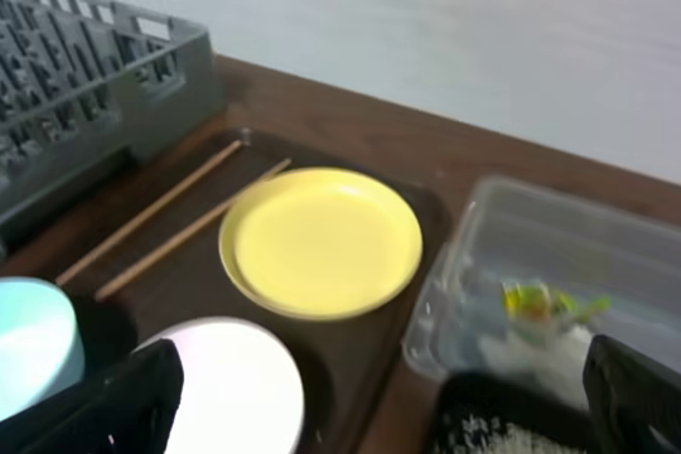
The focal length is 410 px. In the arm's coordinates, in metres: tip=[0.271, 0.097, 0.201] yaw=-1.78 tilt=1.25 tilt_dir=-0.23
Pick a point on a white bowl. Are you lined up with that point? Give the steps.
White bowl: pixel (240, 414)
Where the gripper would land if lowered vertically: below the image
Offset right in the image ≈ -0.079 m
Offset up in the image ≈ 0.070 m
Image right, in the arm's axes = (cos(yaw), sin(yaw)) = (cos(-1.78), sin(-1.78)) = (-0.208, -0.978)
Image up, in the arm's axes = (-sin(yaw), cos(yaw)) = (0.978, -0.208)
Move = offset right × image right + offset up × image up = -0.079 × (-0.208, -0.978) + 0.070 × (0.978, -0.208) = (0.085, 0.063) m
Goal = tip + move = (0.271, 0.097) + (0.085, 0.063) = (0.356, 0.160) m
Distance to move = √(0.085² + 0.063²) = 0.106 m
Lined up (within 0.02 m)? 0.106 ≥ 0.02, so no
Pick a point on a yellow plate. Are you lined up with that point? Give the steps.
Yellow plate: pixel (320, 240)
Where the gripper would land if lowered vertically: below the image
Offset right in the image ≈ -0.041 m
Offset up in the image ≈ 0.237 m
Image right, in the arm's axes = (cos(yaw), sin(yaw)) = (cos(-1.78), sin(-1.78)) = (-0.208, -0.978)
Image up, in the arm's axes = (-sin(yaw), cos(yaw)) = (0.978, -0.208)
Move = offset right × image right + offset up × image up = -0.041 × (-0.208, -0.978) + 0.237 × (0.978, -0.208) = (0.240, -0.009) m
Goal = tip + move = (0.271, 0.097) + (0.240, -0.009) = (0.511, 0.088) m
Distance to move = √(0.240² + (-0.009)²) = 0.240 m
Lined up (within 0.02 m)? 0.240 ≥ 0.02, so no
